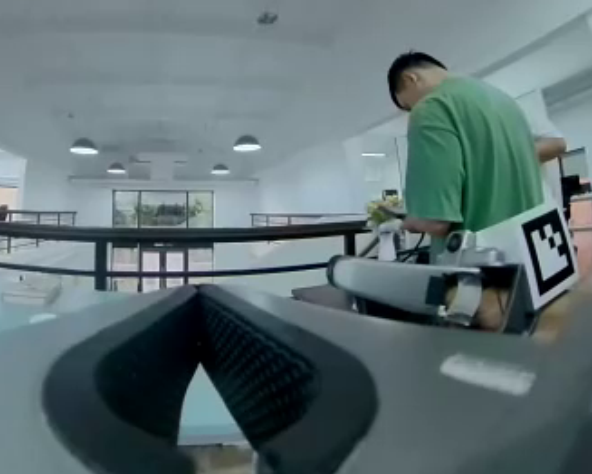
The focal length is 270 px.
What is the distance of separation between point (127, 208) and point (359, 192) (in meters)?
4.928

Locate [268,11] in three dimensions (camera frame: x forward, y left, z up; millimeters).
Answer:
(2031, 104, 2071)

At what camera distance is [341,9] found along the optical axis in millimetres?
2962

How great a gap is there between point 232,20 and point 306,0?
1.033 m

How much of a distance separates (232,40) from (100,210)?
485.0 centimetres

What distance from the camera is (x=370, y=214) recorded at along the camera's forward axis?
1.460 meters

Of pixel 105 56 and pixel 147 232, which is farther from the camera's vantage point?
pixel 105 56

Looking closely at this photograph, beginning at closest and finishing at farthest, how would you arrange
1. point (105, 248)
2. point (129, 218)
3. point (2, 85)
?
point (105, 248), point (2, 85), point (129, 218)

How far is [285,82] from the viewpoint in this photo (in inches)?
189.97

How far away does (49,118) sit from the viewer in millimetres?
3893

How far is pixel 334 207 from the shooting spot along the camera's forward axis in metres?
5.061

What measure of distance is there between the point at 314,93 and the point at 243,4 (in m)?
2.467

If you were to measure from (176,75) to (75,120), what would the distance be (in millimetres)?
2930

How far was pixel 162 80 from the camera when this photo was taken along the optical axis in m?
4.002

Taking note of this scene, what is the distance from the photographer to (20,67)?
2.391m

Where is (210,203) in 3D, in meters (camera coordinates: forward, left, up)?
(6.244, 1.960, 0.743)

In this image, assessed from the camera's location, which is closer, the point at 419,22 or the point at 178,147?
the point at 419,22

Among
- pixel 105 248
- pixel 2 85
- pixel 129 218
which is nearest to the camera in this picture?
pixel 105 248

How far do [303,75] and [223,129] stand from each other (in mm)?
2373

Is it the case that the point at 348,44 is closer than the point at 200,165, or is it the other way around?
the point at 348,44

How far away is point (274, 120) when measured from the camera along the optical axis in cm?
626.6

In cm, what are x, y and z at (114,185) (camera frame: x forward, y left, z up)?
(533.8, 413.7, 103.3)

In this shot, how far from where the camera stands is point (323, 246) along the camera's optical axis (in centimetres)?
349.0
